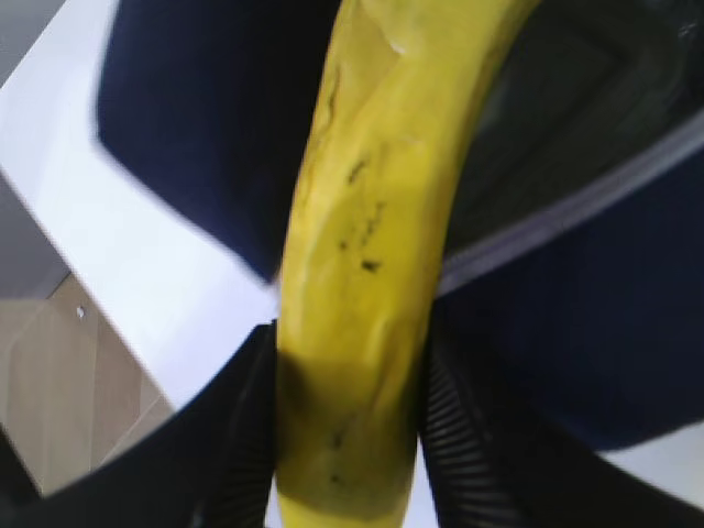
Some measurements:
distance camera to point (67, 345) = 145.2 cm.
measured depth of point (194, 486) = 6.3 cm.
the speckled yellow banana near (363, 275) depth (from camera) = 9.7 cm.
extra camera distance point (89, 413) compared to point (22, 161) = 94.8 cm.
point (73, 362) distance from lens = 143.7 cm.
